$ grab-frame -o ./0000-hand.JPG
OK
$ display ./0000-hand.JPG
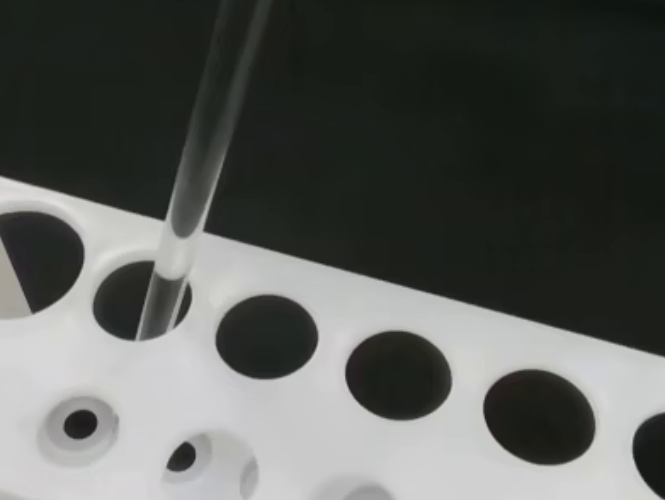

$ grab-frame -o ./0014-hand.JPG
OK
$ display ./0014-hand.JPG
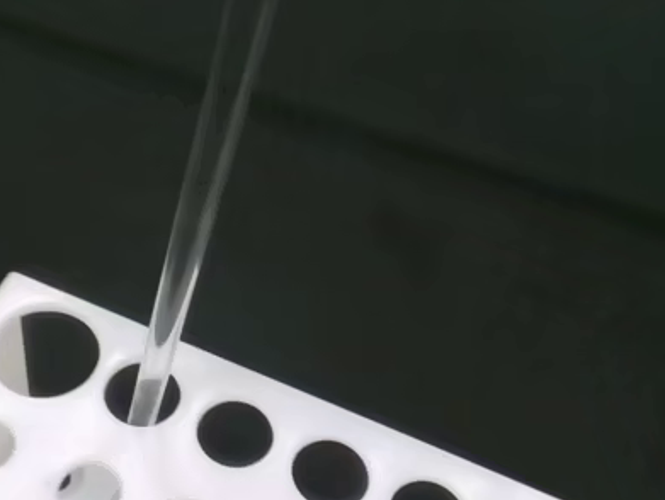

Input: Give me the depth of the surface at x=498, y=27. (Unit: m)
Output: about 0.553 m
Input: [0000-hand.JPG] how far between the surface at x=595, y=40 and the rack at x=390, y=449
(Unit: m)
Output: about 0.237 m
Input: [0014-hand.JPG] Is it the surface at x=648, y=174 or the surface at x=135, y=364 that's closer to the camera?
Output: the surface at x=135, y=364
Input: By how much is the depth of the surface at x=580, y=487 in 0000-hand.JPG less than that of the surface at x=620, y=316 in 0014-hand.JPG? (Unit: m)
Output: 0.250 m
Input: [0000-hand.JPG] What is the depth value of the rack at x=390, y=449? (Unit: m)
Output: about 0.201 m
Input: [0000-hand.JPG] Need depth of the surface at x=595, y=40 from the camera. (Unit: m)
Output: about 0.391 m
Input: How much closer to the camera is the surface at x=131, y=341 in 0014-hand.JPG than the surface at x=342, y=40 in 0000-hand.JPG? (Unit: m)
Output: 0.091 m
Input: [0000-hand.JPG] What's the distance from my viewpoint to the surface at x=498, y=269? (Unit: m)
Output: about 0.331 m
